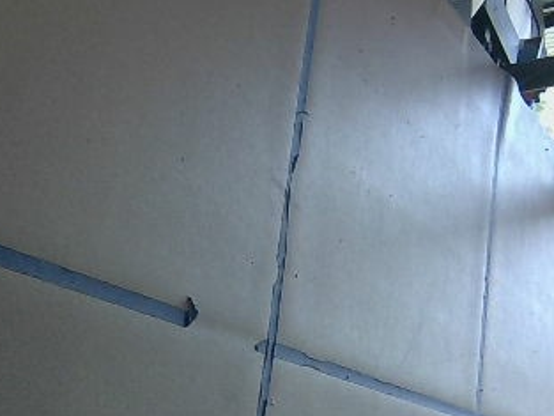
Input: Compare the depth of the surface at x=169, y=9 and the surface at x=87, y=216. Which is farther?
A. the surface at x=169, y=9 B. the surface at x=87, y=216
Output: A. the surface at x=169, y=9
Input: Could you figure out which of the surface at x=76, y=392 and the surface at x=517, y=39 is farther away?
A. the surface at x=76, y=392 B. the surface at x=517, y=39
Output: B. the surface at x=517, y=39
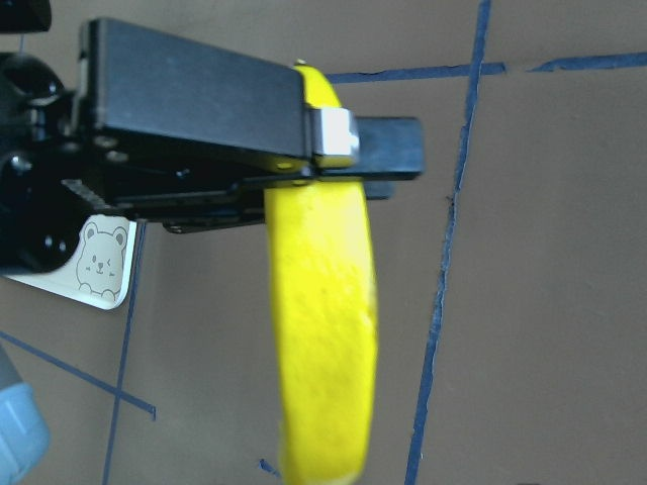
Input: Compare the depth of the surface at x=139, y=437 and the surface at x=579, y=267. Which is farther?
A. the surface at x=139, y=437 B. the surface at x=579, y=267
Output: A. the surface at x=139, y=437
Input: Could you figure out which of the surface at x=487, y=129 and the surface at x=579, y=460 is farther away?
A. the surface at x=487, y=129 B. the surface at x=579, y=460
Output: A. the surface at x=487, y=129
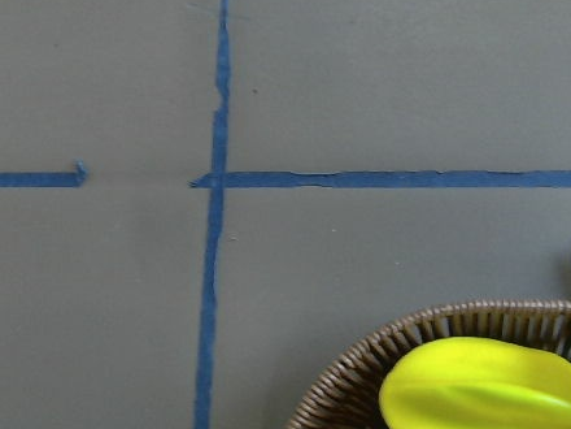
Input: Could you figure out which of the surface at x=409, y=427 and the surface at x=199, y=229 is farther away?
A. the surface at x=409, y=427 B. the surface at x=199, y=229
Output: B. the surface at x=199, y=229
